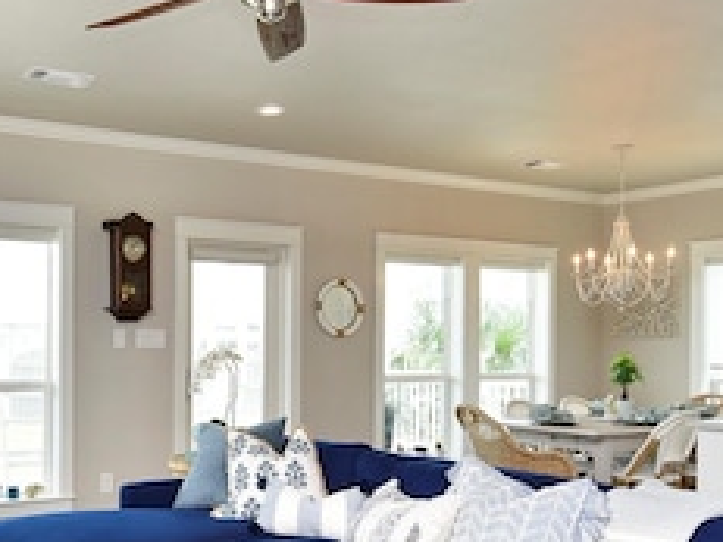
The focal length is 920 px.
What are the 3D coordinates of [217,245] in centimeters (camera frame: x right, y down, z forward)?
(-102, -16, 632)

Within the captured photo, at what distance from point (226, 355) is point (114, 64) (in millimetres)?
1802

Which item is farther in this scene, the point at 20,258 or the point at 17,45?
the point at 20,258

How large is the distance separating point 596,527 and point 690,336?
544 centimetres

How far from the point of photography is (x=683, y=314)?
8.09 meters

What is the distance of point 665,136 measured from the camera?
21.1ft

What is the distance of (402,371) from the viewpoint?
7.35m

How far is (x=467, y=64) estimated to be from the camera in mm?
4728

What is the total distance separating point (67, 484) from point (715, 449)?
143 inches

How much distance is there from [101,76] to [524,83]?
2.16 m

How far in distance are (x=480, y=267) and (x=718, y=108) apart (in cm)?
247

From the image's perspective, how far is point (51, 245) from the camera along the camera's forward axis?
549 cm

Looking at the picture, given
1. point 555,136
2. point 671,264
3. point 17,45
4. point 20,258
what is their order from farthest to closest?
point 671,264, point 555,136, point 20,258, point 17,45

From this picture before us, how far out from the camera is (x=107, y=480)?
557 cm

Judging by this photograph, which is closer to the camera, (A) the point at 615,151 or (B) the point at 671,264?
(A) the point at 615,151

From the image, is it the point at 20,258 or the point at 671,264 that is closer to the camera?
the point at 20,258

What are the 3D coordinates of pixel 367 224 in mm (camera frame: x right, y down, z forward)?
(0, -328, 7099)

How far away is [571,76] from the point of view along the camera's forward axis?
5027 millimetres

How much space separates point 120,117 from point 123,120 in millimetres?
76

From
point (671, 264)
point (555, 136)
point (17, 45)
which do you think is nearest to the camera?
point (17, 45)

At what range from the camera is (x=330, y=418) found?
267 inches

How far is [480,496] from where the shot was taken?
10.5 ft

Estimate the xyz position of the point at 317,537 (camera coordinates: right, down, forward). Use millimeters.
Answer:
(-186, 1093, 3687)
